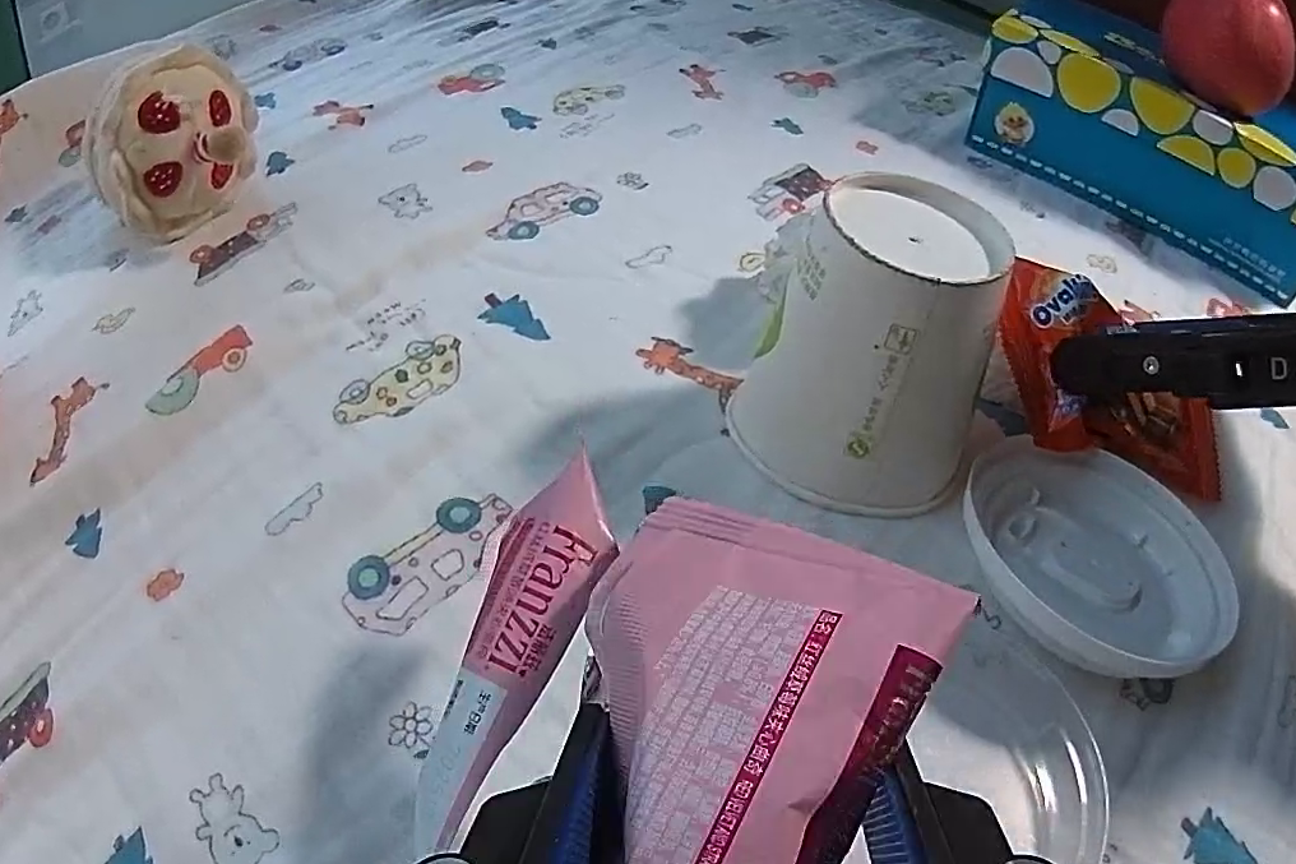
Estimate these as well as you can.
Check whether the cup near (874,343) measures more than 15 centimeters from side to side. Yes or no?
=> No
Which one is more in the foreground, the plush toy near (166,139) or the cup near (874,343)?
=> The cup
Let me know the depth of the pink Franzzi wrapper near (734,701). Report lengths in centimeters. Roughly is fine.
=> 10 centimeters
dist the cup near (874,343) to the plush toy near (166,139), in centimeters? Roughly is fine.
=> 29 centimeters
